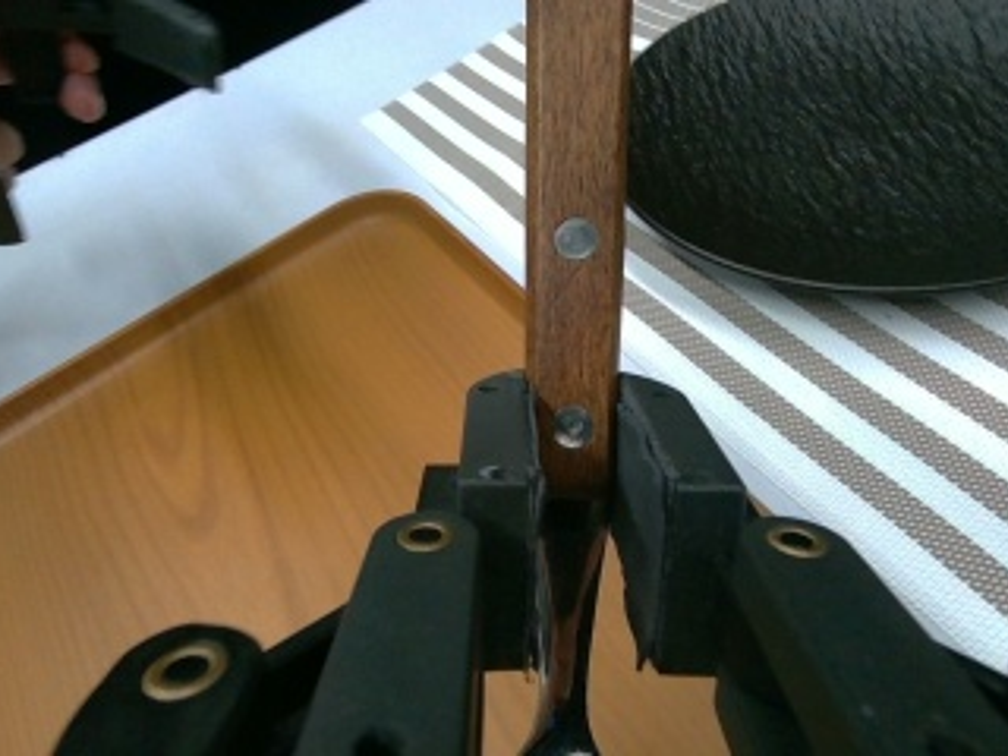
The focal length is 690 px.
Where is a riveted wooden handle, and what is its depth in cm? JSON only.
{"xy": [562, 181], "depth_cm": 8.5}
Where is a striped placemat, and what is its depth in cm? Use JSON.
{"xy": [946, 423], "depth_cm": 21.1}
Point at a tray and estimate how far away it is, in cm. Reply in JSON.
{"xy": [168, 492], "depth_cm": 25.3}
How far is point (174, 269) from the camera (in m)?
0.340
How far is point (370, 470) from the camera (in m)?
0.240
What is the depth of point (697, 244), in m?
0.245
